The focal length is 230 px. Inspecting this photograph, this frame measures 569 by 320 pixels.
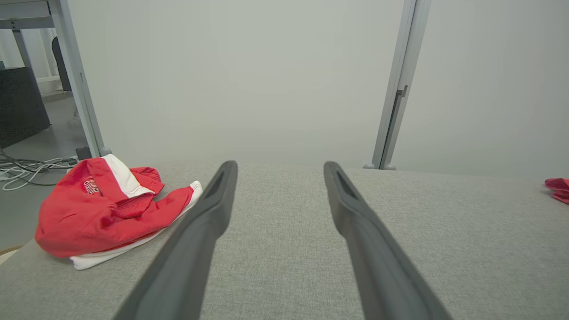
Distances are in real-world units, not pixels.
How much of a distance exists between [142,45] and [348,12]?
2.020ft

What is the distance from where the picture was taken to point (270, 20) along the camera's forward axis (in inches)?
24.01

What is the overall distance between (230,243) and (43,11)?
1202mm

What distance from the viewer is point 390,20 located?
1.907 ft

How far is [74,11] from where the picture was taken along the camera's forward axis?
2.109 ft

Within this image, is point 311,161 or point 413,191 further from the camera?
point 311,161

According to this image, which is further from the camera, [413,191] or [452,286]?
[413,191]

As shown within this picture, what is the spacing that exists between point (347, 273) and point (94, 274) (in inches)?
10.69

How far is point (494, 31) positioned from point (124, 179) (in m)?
0.920

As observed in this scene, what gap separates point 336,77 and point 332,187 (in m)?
0.640

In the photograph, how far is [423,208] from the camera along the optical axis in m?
0.338

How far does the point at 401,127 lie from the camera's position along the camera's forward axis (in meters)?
0.714

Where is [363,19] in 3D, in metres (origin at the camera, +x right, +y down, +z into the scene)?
(0.213, -0.378, 0.587)

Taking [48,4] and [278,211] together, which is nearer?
[278,211]

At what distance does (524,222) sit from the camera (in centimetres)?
31.1

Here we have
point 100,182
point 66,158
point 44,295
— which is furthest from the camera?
point 66,158

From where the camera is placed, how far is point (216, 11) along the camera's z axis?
61.3 centimetres

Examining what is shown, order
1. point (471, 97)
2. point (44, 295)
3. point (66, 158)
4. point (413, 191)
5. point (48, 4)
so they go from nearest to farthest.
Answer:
point (44, 295) → point (413, 191) → point (471, 97) → point (48, 4) → point (66, 158)

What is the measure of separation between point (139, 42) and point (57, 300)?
711 mm

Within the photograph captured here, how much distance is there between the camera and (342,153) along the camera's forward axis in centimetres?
76.6

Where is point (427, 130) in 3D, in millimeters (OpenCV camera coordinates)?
(458, -95, 708)

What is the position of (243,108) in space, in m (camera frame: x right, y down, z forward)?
(-0.133, -0.167, 0.732)

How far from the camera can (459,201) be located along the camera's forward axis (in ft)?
1.171
